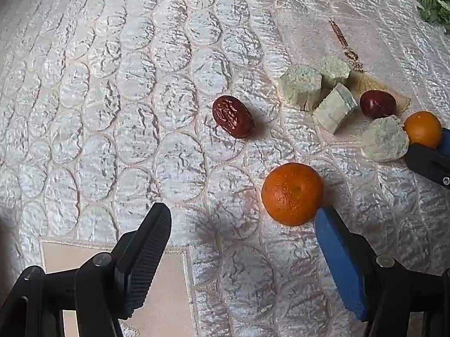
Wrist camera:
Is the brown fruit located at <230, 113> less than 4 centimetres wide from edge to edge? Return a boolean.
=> true
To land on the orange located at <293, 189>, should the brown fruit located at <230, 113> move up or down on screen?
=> down
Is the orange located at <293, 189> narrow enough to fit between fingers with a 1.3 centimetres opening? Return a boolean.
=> false
